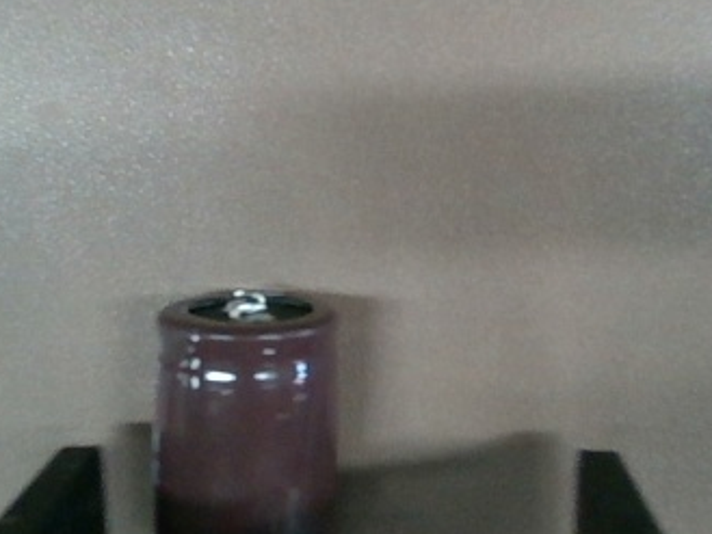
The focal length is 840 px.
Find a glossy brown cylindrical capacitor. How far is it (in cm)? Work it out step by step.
Location: (247, 362)
Edge pixels: (156, 490), (334, 490)
Size in pixels = 334 - 156 = 178 px
Real size ~ 2.9 cm
Depth = focal length * real size / size in pixels = 840 * 2.9 / 178 = 13.7 cm
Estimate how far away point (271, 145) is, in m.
0.155
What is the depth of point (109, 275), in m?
0.158
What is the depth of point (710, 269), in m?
0.156
